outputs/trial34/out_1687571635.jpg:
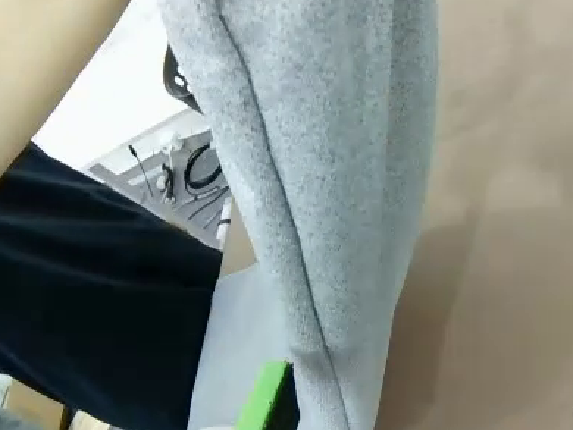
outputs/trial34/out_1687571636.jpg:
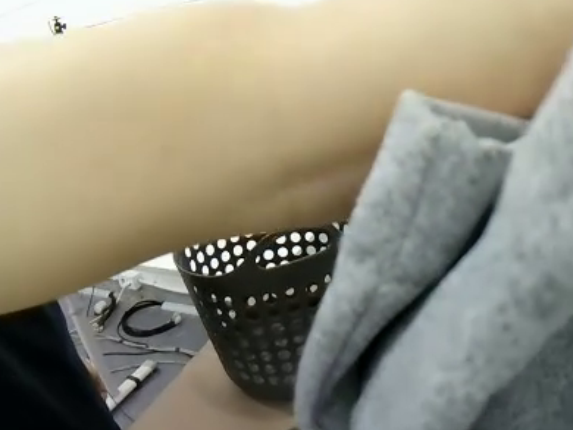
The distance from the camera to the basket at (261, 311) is 22 inches.
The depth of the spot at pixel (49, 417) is 20 inches.
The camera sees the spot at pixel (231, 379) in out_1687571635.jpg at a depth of 23 inches.
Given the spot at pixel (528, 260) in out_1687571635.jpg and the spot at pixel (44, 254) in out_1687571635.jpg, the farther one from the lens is the spot at pixel (44, 254) in out_1687571635.jpg.
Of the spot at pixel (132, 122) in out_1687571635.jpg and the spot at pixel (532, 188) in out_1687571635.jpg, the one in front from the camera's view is the spot at pixel (532, 188) in out_1687571635.jpg.
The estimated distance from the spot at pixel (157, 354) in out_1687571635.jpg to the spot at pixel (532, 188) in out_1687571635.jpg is 18 inches.
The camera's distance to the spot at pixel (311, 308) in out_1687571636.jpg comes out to 23 inches.
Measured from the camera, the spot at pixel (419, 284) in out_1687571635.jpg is 20 inches away.
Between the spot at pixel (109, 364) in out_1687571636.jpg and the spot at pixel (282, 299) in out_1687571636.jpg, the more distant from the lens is the spot at pixel (109, 364) in out_1687571636.jpg.
